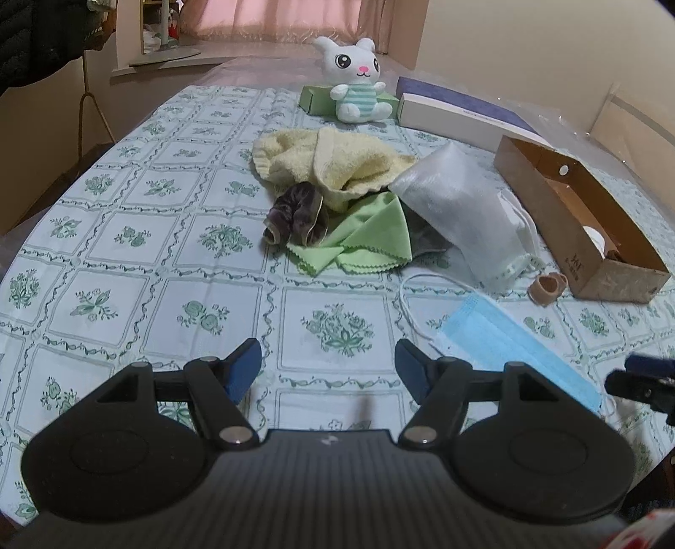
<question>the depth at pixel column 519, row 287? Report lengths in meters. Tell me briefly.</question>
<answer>Looking through the camera, pixel column 519, row 287 is about 0.292 m away.</answer>
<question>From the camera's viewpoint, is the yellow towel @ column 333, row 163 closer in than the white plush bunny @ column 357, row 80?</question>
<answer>Yes</answer>
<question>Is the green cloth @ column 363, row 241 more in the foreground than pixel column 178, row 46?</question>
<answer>Yes</answer>
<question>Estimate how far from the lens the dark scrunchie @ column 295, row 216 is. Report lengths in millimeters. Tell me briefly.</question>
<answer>The z-distance from the camera to the dark scrunchie @ column 295, row 216 is 259 mm.</answer>
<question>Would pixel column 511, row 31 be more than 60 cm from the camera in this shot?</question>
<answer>Yes</answer>
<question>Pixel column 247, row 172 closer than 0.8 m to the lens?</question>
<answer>Yes</answer>
